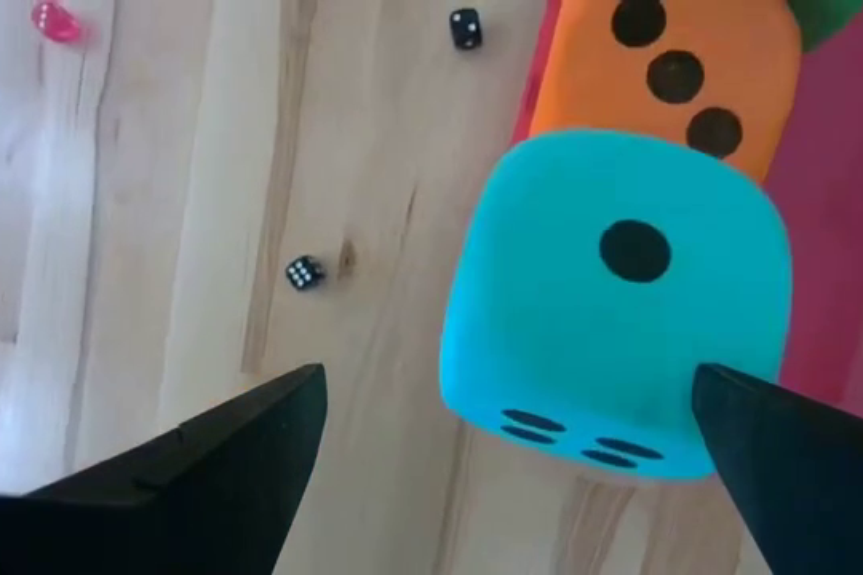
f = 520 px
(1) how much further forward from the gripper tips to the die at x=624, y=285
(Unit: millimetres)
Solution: 11 millimetres.
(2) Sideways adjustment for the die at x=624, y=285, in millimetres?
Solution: Right 25 millimetres.
